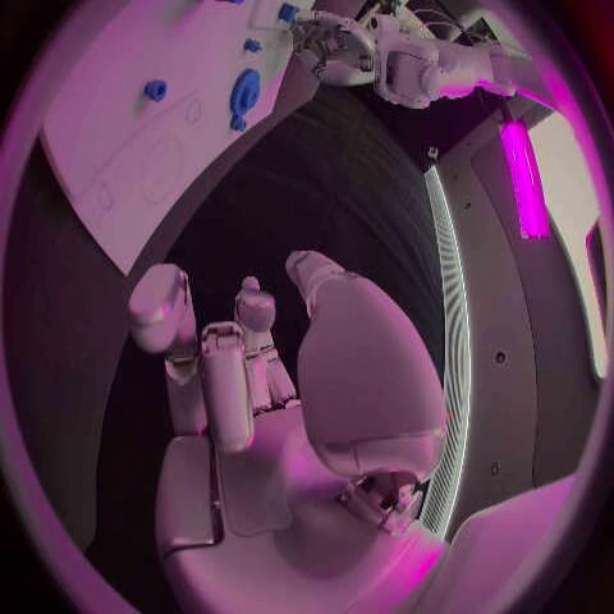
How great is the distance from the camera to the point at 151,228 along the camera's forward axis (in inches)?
6.20
